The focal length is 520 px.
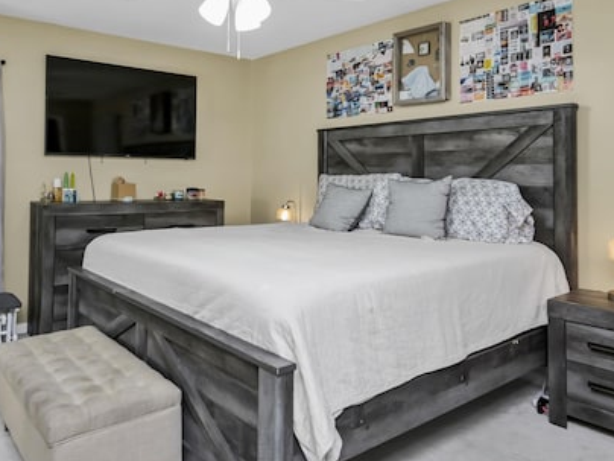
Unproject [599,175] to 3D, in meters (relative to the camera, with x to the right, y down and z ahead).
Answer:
(1.70, -0.32, 3.22)

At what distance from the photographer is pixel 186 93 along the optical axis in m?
5.12

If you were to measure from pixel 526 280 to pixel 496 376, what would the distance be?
55cm

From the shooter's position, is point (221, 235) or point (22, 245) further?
point (22, 245)

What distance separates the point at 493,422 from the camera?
9.35 feet

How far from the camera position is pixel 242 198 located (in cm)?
570

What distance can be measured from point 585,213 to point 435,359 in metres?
1.63

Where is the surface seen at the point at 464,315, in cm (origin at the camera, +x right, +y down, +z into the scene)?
(71, 39, 247)

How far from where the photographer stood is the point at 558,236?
3296mm

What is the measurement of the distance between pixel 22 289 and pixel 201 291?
9.38 ft

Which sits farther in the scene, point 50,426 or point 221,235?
point 221,235

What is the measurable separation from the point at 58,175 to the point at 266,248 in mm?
2598

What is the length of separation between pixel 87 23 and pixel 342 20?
2.12m

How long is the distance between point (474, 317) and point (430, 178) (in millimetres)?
1624

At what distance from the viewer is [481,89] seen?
3.74 metres

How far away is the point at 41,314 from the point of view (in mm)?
3961

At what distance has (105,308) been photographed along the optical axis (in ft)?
9.19

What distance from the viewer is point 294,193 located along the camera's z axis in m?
5.23

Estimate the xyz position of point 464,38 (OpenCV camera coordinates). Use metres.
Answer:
(1.11, -1.37, 3.81)

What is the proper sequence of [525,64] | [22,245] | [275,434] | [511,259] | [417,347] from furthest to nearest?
[22,245]
[525,64]
[511,259]
[417,347]
[275,434]

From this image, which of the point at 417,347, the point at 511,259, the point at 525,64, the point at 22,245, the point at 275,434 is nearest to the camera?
the point at 275,434

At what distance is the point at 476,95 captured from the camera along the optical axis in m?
3.77
